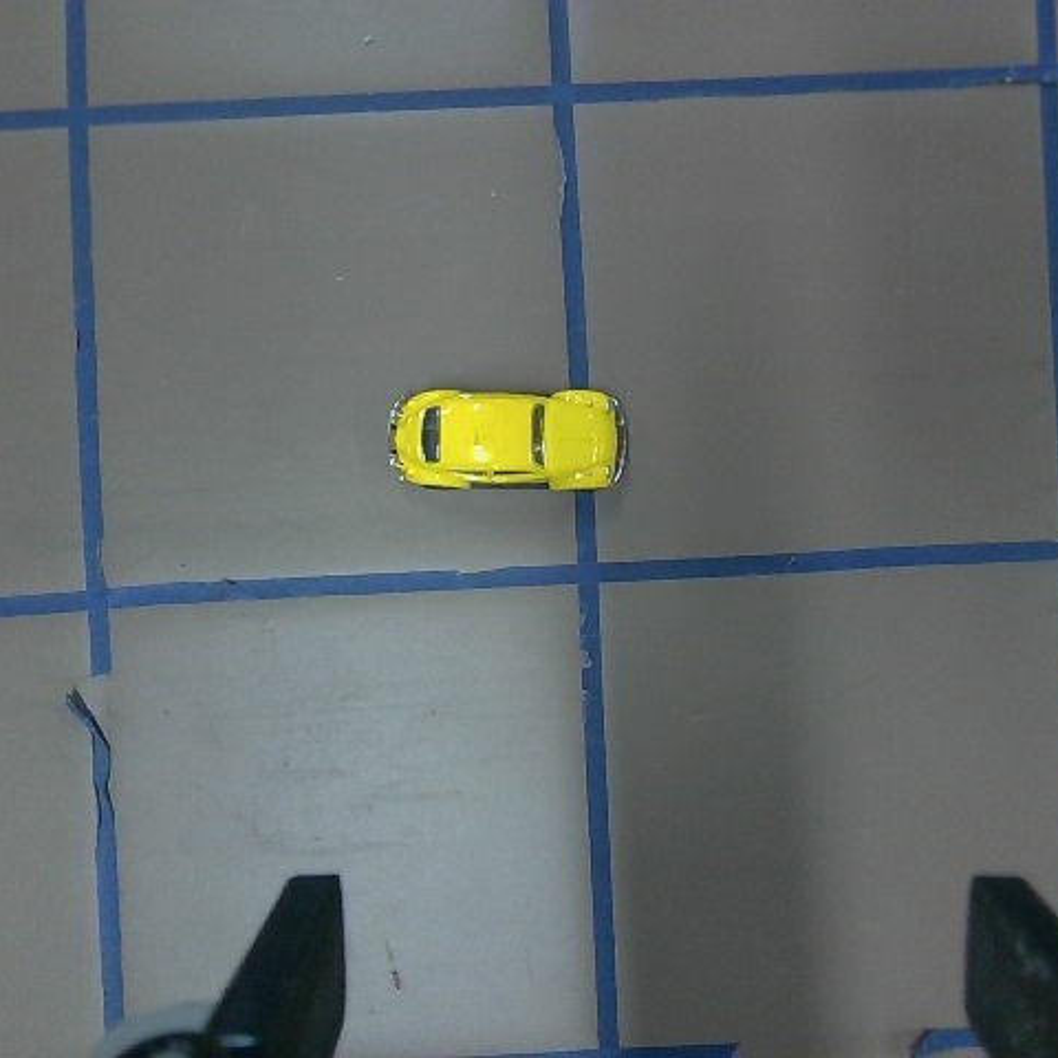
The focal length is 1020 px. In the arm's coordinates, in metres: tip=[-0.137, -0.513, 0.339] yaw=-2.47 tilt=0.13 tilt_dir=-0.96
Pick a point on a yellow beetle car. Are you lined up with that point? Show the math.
Yellow beetle car: at (457, 439)
Going straight down, the gripper lands at: (589, 663)
Error right in the image ~ -0.061 m
Error up in the image ~ 0.108 m
Image right, in the arm's axes = (cos(yaw), sin(yaw)) = (cos(-2.47), sin(-2.47)) = (-0.783, -0.622)
Image up, in the arm's axes = (-sin(yaw), cos(yaw)) = (0.622, -0.783)
Move = error right * image right + error up * image up = -0.061 * (-0.783, -0.622) + 0.108 * (0.622, -0.783) = (0.115, -0.047) m
New position = tip + move = (-0.137, -0.513) + (0.115, -0.047) = (-0.022, -0.560) m
Length of the move = sqrt(0.115**2 + (-0.047)**2) = 0.124 m
Lined up (within 0.02 m)? 0.124 >= 0.02, so no
